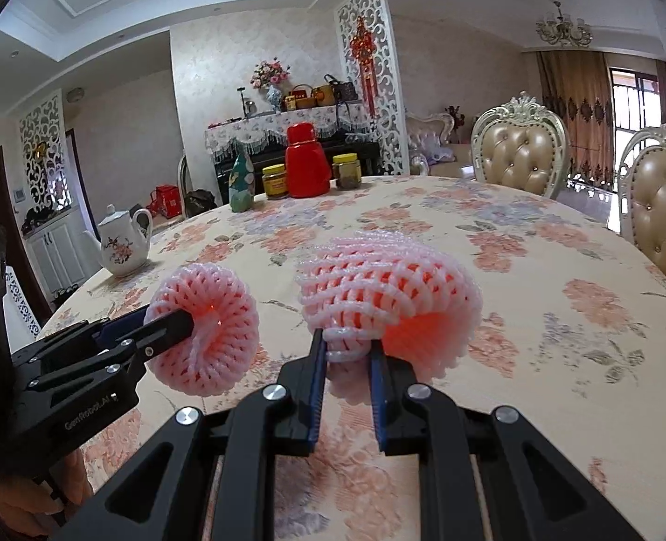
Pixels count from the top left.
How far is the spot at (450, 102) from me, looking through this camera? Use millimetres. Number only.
3220
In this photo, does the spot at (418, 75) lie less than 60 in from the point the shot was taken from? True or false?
false
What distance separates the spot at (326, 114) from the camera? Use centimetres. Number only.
246.4
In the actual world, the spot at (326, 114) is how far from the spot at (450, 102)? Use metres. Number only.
1.999
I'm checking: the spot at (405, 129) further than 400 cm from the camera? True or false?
false
